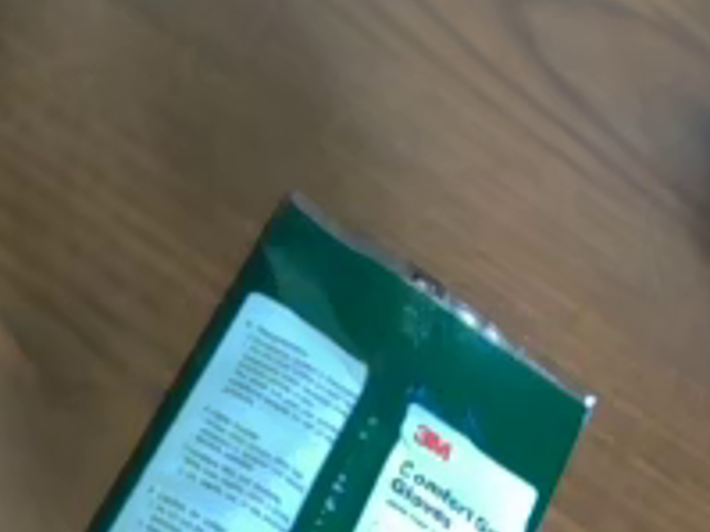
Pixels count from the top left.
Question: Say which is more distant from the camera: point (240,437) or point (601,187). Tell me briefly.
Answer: Point (601,187) is more distant.

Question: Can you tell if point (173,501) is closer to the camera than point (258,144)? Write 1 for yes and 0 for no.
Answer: 1

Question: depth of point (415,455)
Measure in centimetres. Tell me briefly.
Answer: Maybe 42.0 cm.

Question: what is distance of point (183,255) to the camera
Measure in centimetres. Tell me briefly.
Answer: It's 41.7 cm away.

